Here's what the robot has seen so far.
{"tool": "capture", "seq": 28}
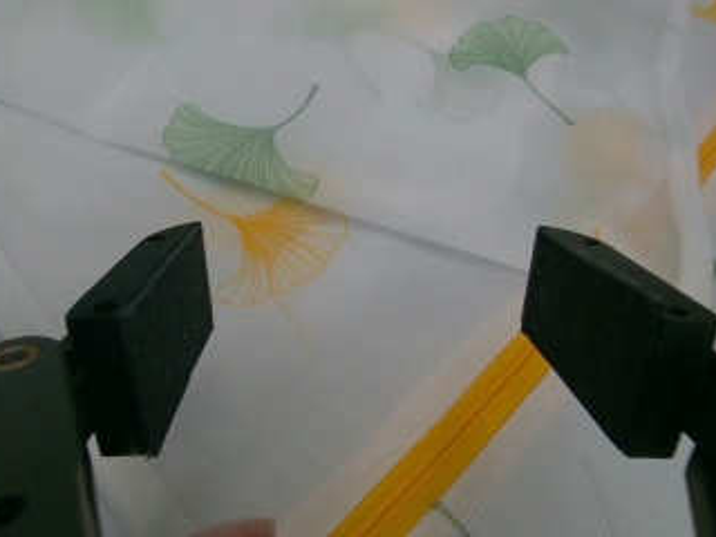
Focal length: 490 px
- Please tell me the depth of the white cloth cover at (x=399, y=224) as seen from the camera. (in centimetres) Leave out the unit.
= 15.5
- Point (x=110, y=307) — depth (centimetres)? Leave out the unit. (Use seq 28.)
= 6.9
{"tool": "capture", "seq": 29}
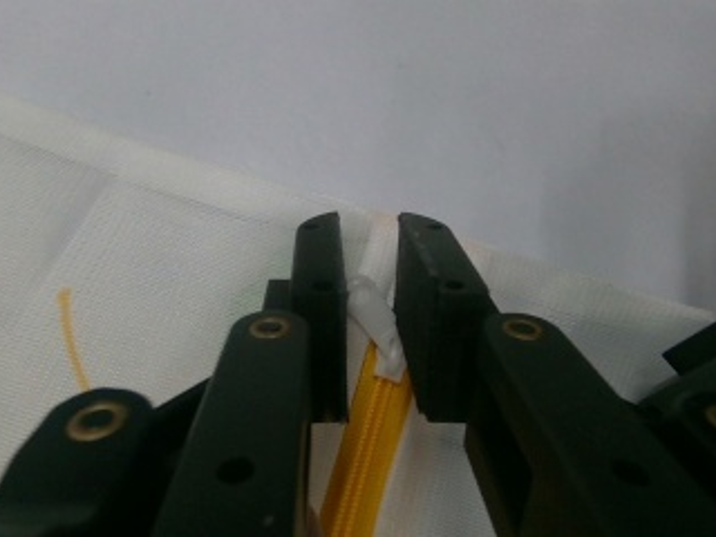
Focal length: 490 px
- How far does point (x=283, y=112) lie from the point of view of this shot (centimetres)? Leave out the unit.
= 13.0
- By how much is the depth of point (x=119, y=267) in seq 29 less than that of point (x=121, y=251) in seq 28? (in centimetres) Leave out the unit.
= 2.8
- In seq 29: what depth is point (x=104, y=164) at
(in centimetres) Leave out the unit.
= 11.6
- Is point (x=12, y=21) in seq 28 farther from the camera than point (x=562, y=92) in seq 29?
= Yes.
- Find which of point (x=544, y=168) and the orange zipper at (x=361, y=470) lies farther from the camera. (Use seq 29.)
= point (x=544, y=168)
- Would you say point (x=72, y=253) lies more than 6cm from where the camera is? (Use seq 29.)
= Yes.
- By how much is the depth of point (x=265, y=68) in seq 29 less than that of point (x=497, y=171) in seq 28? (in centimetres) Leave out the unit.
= 3.8
